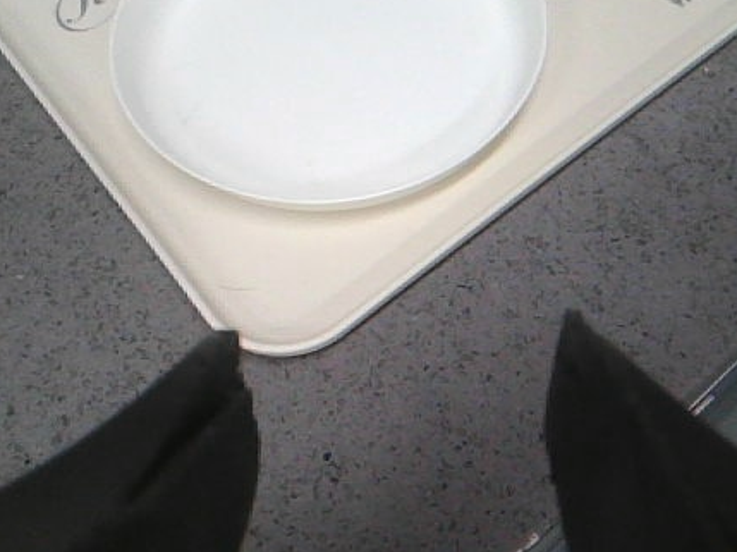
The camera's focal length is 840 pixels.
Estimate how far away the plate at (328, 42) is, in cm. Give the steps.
Physical span ≈ 18.3 cm
Opposite edges: (110, 42), (545, 42)
Span in the image = 545 − 110 = 435 px
Distance = focal length × physical span / span in the image = 840 × 18.3 / 435 = 35.3 cm
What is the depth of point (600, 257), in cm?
31.3
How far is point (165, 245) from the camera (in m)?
0.32
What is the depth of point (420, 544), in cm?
26.3
